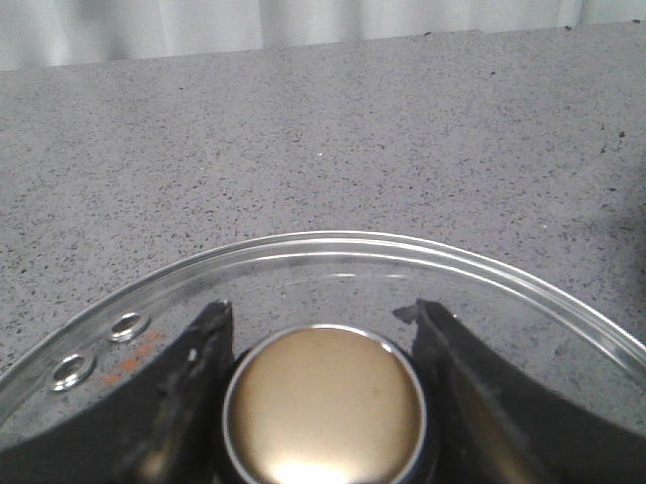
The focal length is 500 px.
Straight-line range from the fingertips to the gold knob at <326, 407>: 23mm.
